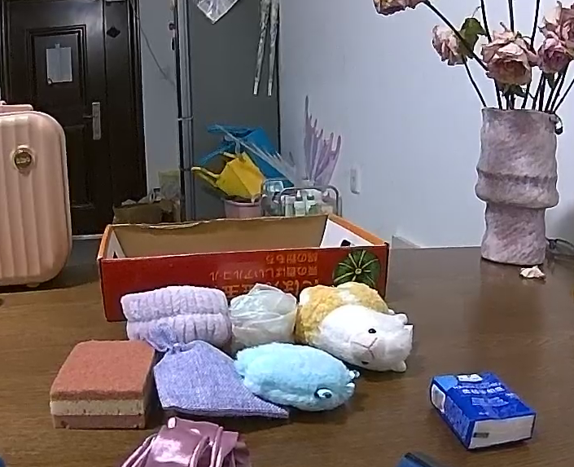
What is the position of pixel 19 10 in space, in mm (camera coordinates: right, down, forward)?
(-2157, -1935, 4517)

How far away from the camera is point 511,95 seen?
2.894 ft

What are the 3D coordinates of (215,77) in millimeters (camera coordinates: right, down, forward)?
(-380, -875, 3309)

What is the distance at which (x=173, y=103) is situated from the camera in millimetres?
5011

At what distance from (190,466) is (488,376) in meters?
0.278

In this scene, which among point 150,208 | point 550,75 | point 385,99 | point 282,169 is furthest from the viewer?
point 150,208

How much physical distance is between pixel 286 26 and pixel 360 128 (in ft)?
3.969

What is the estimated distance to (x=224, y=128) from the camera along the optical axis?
3.069 meters

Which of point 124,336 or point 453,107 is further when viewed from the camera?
point 453,107

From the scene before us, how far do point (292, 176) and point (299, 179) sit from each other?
0.035m

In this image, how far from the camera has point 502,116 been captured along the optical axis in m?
0.883

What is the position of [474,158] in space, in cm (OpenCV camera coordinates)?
(46.2, -19.0, 144.8)

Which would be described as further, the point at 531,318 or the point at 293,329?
the point at 531,318

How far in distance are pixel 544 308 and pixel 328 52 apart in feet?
6.558

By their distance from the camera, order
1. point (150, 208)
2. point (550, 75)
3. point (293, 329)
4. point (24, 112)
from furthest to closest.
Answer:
point (150, 208) > point (550, 75) > point (24, 112) > point (293, 329)

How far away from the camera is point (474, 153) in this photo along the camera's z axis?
1438 millimetres

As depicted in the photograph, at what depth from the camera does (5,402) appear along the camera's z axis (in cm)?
44.0

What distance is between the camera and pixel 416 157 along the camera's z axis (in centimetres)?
177.7

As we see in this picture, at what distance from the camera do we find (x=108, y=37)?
15.634 ft

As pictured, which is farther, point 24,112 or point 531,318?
point 24,112

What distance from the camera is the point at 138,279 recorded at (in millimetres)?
638

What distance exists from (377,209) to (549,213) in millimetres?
979

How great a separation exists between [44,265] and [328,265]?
373mm
